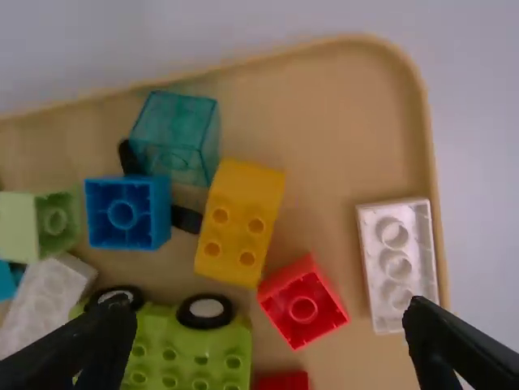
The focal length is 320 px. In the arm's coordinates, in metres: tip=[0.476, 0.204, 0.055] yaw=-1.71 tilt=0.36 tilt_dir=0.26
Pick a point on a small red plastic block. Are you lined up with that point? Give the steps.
Small red plastic block: at (303, 301)
Spot straight below the gripper: (287, 247)
Gap right in the picture ≈ 0.009 m
Gap up in the picture ≈ -0.021 m
Picture right, in the arm's axes = (cos(yaw), sin(yaw)) = (cos(-1.71), sin(-1.71)) = (-0.139, -0.990)
Picture up, in the arm's axes = (-sin(yaw), cos(yaw)) = (0.990, -0.139)
Move = gap right · picture right + gap up · picture up = 0.009 · (-0.139, -0.990) + (-0.021) · (0.990, -0.139) = (-0.022, -0.006) m
New position = tip + move = (0.476, 0.204) + (-0.022, -0.006) = (0.454, 0.198) m
Distance to move = √((-0.022)² + (-0.006)²) = 0.023 m
Lined up (within 0.02 m)? 0.023 ≥ 0.02, so no
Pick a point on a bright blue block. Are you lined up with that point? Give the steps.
Bright blue block: at (129, 214)
Spot straight below the gripper: (287, 247)
Gap right in the picture ≈ -0.072 m
Gap up in the picture ≈ 0.020 m
Picture right, in the arm's axes = (cos(yaw), sin(yaw)) = (cos(-1.71), sin(-1.71)) = (-0.139, -0.990)
Picture up, in the arm's axes = (-sin(yaw), cos(yaw)) = (0.990, -0.139)
Move = gap right · picture right + gap up · picture up = -0.072 · (-0.139, -0.990) + 0.020 · (0.990, -0.139) = (0.030, 0.068) m
New position = tip + move = (0.476, 0.204) + (0.030, 0.068) = (0.506, 0.272) m
Distance to move = √(0.030² + 0.068²) = 0.074 m
Lined up (within 0.02 m)? 0.074 ≥ 0.02, so no
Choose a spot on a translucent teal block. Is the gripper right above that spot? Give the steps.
Translucent teal block: at (174, 135)
Spot straight below the gripper: (287, 247)
Gap right in the picture ≈ -0.047 m
Gap up in the picture ≈ 0.056 m
Picture right, in the arm's axes = (cos(yaw), sin(yaw)) = (cos(-1.71), sin(-1.71)) = (-0.139, -0.990)
Picture up, in the arm's axes = (-sin(yaw), cos(yaw)) = (0.990, -0.139)
Move = gap right · picture right + gap up · picture up = -0.047 · (-0.139, -0.990) + 0.056 · (0.990, -0.139) = (0.062, 0.039) m
New position = tip + move = (0.476, 0.204) + (0.062, 0.039) = (0.538, 0.243) m
Distance to move = √(0.062² + 0.039²) = 0.073 m
Lined up (within 0.02 m)? 0.073 ≥ 0.02, so no
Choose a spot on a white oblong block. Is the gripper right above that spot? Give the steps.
White oblong block: at (396, 264)
Spot straight below the gripper: (287, 247)
Gap right in the picture ≈ 0.053 m
Gap up in the picture ≈ -0.005 m
Picture right, in the arm's axes = (cos(yaw), sin(yaw)) = (cos(-1.71), sin(-1.71)) = (-0.139, -0.990)
Picture up, in the arm's axes = (-sin(yaw), cos(yaw)) = (0.990, -0.139)
Move = gap right · picture right + gap up · picture up = 0.053 · (-0.139, -0.990) + (-0.005) · (0.990, -0.139) = (-0.012, -0.052) m
New position = tip + move = (0.476, 0.204) + (-0.012, -0.052) = (0.464, 0.152) m
Distance to move = √((-0.012)² + (-0.052)²) = 0.053 m
Lined up (within 0.02 m)? 0.053 ≥ 0.02, so no
